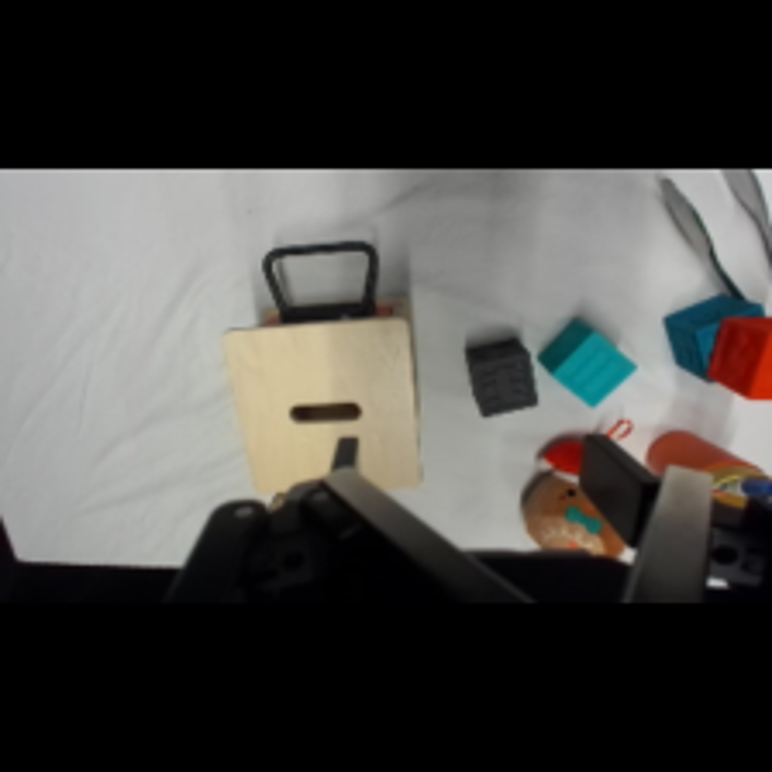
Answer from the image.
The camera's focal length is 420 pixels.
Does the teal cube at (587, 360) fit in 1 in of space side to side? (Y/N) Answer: N
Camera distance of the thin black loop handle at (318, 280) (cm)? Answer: 42.6 cm
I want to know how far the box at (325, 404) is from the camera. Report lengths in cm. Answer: 38.8 cm
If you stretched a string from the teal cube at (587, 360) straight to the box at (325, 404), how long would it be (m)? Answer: 0.250 m
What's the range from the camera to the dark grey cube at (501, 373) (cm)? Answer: 40.1 cm
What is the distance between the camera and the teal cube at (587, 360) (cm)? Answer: 39.3 cm
